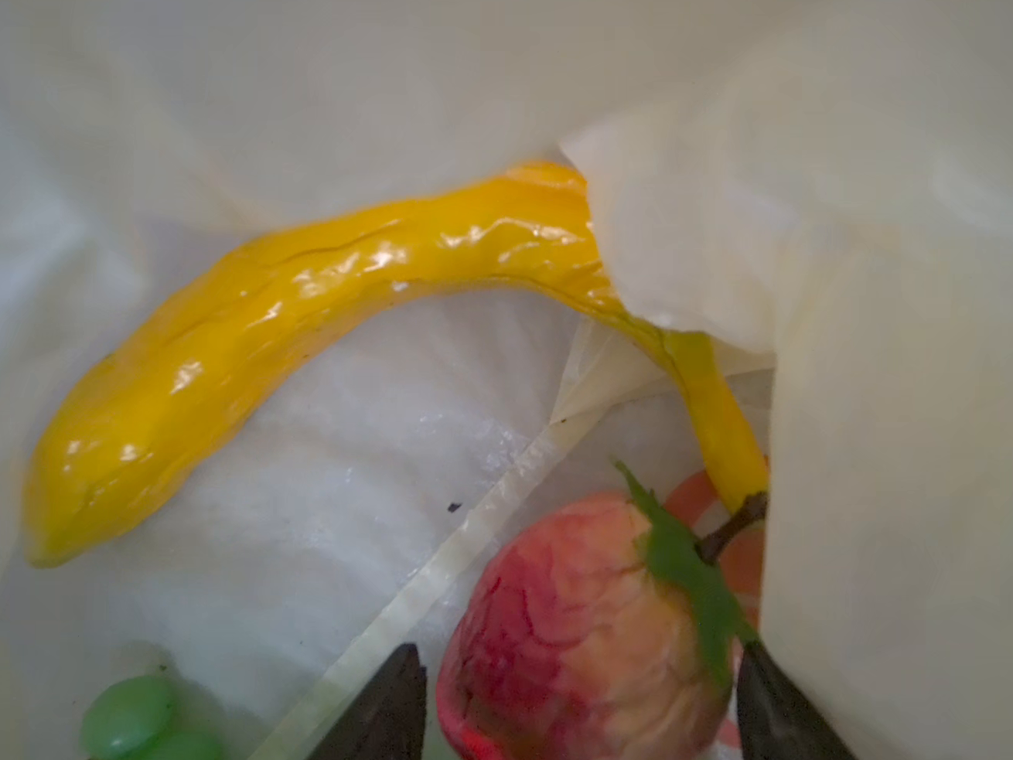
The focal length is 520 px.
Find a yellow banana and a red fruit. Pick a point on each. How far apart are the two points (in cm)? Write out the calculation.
Yellow banana: pixel (168, 397), depth ≈ 12.0 cm
Red fruit: pixel (581, 694), depth ≈ 9.0 cm
Difference across the image ≈ 10.6 cm
Depth difference = 12.0 - 9.0 = 3.0 cm
Distance = sqrt(difference across the image^2 + depth difference^2) = sqrt(10.6^2 + 3.0^2) = 11.0 cm
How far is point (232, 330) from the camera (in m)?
0.118
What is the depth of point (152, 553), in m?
0.154
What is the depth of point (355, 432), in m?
0.146
